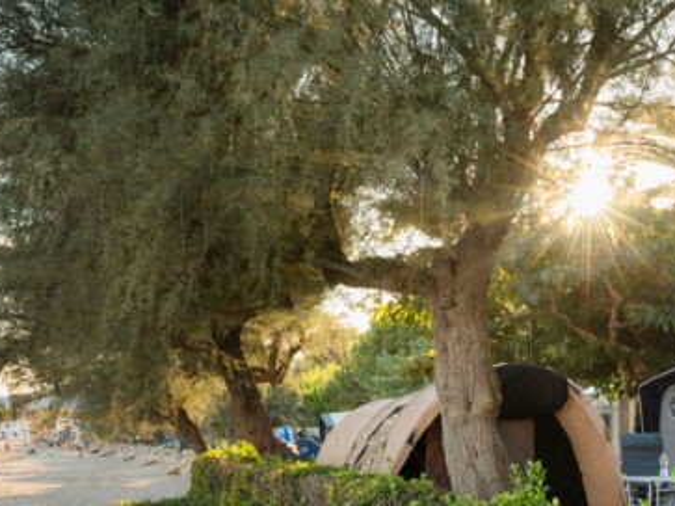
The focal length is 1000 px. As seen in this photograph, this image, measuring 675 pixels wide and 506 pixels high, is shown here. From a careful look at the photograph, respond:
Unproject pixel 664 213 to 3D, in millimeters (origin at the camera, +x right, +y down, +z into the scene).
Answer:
(5452, -676, 18038)

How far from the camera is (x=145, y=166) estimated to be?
8.91 m

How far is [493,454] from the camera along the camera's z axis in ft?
31.1

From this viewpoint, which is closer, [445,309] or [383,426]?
[445,309]

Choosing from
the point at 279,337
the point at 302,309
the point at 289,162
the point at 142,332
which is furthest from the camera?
the point at 279,337

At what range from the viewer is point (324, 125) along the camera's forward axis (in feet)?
28.4

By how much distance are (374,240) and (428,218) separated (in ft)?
3.38

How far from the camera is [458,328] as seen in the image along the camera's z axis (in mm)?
9722

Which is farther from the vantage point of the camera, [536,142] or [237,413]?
[237,413]

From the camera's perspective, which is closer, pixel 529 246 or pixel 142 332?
pixel 142 332

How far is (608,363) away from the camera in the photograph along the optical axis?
19.0 metres

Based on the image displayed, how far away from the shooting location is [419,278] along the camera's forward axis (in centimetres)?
998

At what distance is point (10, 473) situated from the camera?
190 ft

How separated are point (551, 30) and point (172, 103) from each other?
346cm

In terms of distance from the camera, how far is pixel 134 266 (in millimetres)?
9317

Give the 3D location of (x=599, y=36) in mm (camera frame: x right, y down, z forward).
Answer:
(2279, -1913, 9328)

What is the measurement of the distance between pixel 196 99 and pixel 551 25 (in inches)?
124

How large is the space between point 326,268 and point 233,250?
1.04m

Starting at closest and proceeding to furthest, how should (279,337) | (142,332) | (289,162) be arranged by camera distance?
(289,162) < (142,332) < (279,337)

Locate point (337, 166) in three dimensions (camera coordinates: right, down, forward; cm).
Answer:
(-1, -79, 931)

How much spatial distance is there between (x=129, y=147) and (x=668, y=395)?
9517 millimetres

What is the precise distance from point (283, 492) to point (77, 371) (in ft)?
20.9

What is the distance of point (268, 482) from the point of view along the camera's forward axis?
10234 millimetres
